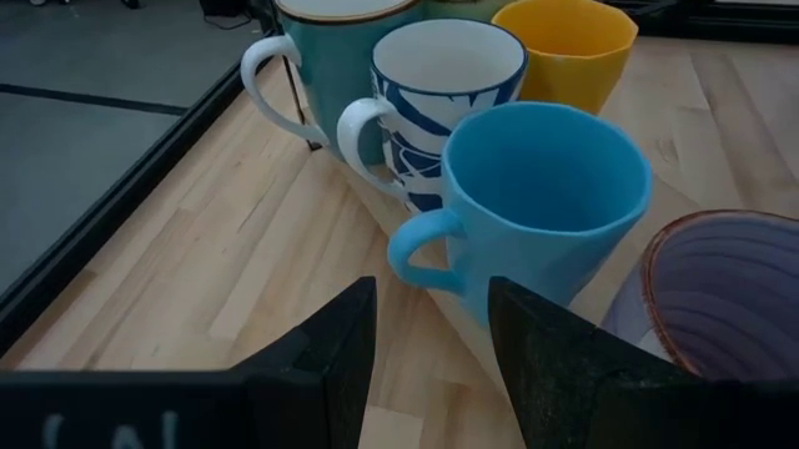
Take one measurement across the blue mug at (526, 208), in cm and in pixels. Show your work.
Physical size ≈ 11.5 cm
Edges: (467, 309), (583, 112)
Size in the image = √((583 - 467)² + (309 - 112)²) = 229 px
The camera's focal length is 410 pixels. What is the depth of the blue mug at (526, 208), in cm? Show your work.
Distance = focal length · physical size / size in the image = 410 · 11.5 / 229 = 20.6 cm
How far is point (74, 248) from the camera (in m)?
0.316
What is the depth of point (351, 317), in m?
0.078
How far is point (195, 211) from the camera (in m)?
0.354
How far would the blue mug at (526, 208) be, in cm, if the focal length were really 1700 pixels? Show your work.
Distance = focal length · physical size / size in the image = 1700 · 11.5 / 229 = 85.4 cm
